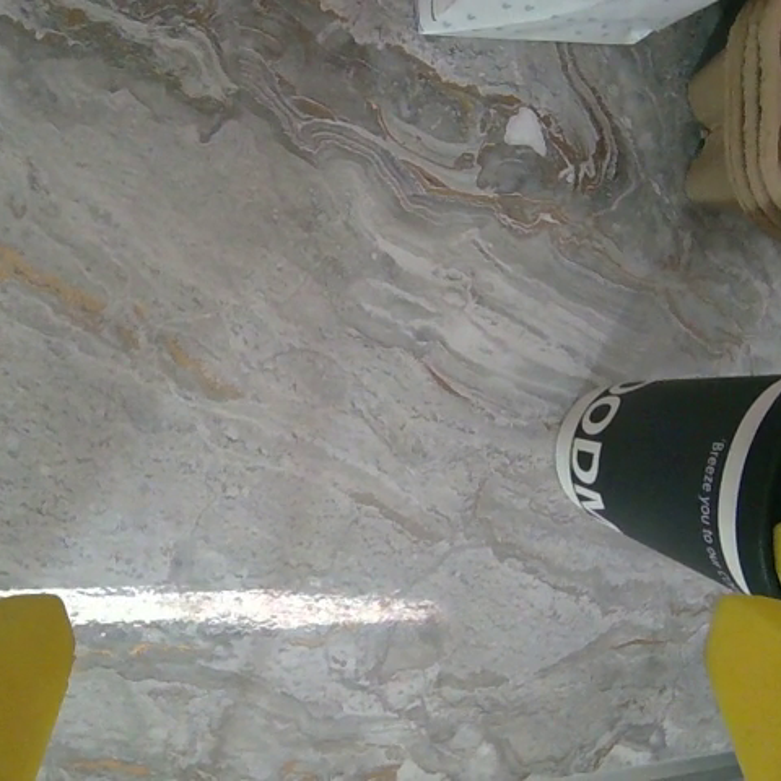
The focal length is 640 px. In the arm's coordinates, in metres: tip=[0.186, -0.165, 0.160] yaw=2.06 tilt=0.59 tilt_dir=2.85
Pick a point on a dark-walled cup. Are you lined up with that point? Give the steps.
Dark-walled cup: at (680, 472)
Going straight down, the gripper lands at: (210, 474)
Gap right in the image ≈ 0.137 m
Gap up in the image ≈ 0.003 m
Image right, in the arm's axes = (cos(yaw), sin(yaw)) = (cos(2.06), sin(2.06)) = (-0.470, 0.883)
Image up, in the arm's axes = (-sin(yaw), cos(yaw)) = (-0.883, -0.470)
Move = gap right × image right + gap up × image up = 0.137 × (-0.470, 0.883) + 0.003 × (-0.883, -0.470) = (-0.067, 0.120) m
Target = tip + move = (0.186, -0.165) + (-0.067, 0.120) = (0.119, -0.045) m
Length of the move = √((-0.067)² + 0.120²) = 0.137 m
Lined up (within 0.02 m)? 0.137 ≥ 0.02, so no
